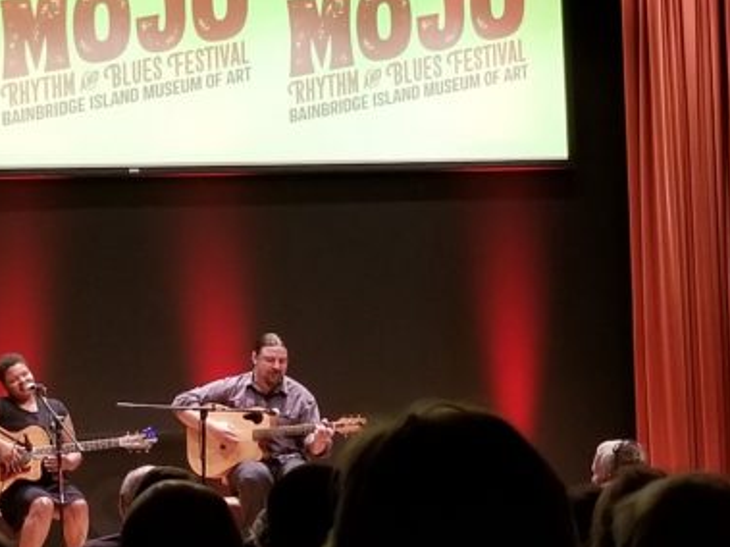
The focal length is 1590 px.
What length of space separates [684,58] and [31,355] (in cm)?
386

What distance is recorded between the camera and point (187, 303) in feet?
28.5

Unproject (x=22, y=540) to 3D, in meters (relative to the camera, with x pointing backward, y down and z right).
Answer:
(-7.65, 1.29, -1.65)

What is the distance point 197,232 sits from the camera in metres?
8.71

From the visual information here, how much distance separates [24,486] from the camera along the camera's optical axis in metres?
7.79

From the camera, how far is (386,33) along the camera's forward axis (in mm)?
8691

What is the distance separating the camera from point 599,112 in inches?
354

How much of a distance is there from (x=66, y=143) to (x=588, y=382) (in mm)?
3147

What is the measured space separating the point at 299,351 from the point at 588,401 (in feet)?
5.40

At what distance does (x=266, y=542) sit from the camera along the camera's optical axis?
3023 mm

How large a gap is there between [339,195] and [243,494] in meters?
1.87

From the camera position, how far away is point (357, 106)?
8692 mm

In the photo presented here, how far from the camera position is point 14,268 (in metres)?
8.57

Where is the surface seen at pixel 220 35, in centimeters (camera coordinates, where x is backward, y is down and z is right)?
(-860, -127, -77)

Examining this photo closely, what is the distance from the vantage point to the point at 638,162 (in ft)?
28.6

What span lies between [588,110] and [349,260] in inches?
62.7

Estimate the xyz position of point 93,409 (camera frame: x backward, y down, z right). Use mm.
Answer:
(-8515, 727, -1453)

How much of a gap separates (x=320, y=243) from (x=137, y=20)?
1.55m
